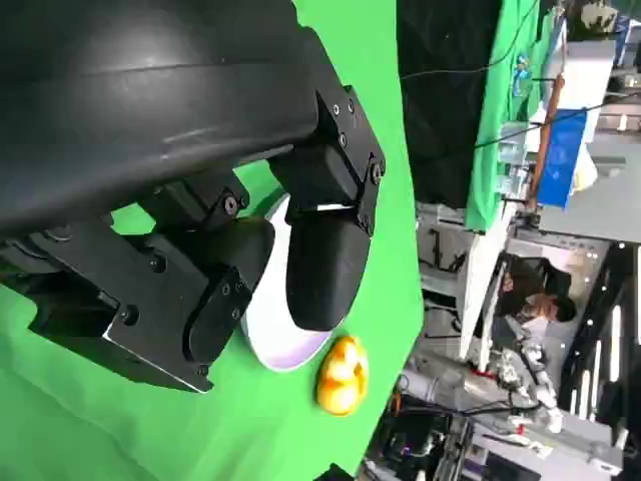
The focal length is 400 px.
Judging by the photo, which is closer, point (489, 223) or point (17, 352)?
point (17, 352)

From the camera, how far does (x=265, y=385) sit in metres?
0.41

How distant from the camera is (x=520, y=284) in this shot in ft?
8.93

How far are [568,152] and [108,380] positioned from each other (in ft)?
3.47

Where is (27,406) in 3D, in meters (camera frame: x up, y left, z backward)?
(-0.087, 0.158, -0.206)

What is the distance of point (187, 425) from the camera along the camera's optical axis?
12.44 inches

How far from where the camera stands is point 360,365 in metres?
0.56

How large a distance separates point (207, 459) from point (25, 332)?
8.37 inches

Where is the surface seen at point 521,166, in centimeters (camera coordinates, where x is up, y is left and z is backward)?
(19.2, -49.7, -99.9)

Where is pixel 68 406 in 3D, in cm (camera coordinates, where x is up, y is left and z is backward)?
(-9.6, 14.9, -22.6)

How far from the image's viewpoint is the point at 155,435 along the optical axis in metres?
0.29

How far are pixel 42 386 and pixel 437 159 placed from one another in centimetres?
93.5

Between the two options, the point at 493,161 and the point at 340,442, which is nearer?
the point at 340,442

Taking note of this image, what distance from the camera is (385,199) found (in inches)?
24.46

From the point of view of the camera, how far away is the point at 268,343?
394 millimetres

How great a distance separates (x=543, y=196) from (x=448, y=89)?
40.1cm

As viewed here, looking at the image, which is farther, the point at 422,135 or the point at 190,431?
the point at 422,135

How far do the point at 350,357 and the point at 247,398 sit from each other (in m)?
0.18

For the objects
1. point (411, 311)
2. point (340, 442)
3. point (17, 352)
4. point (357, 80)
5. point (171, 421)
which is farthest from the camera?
point (411, 311)

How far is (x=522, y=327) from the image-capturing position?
8.045ft

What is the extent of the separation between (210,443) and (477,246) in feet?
3.30

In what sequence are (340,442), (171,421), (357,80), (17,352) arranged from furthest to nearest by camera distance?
(340,442) > (357,80) > (171,421) > (17,352)

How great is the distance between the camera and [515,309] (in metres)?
2.63
